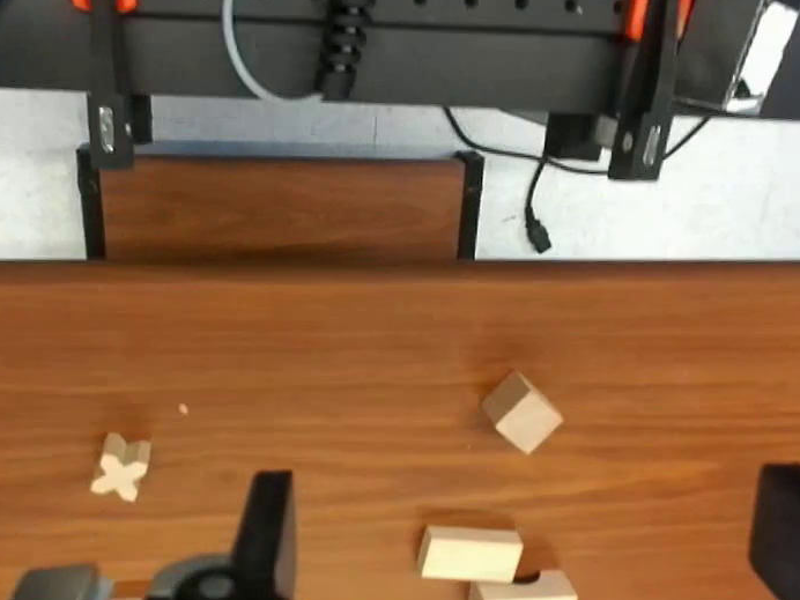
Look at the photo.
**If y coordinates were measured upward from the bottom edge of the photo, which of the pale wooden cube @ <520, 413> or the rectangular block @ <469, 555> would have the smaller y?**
The rectangular block

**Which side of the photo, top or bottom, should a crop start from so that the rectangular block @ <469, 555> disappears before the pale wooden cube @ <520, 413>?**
Bottom

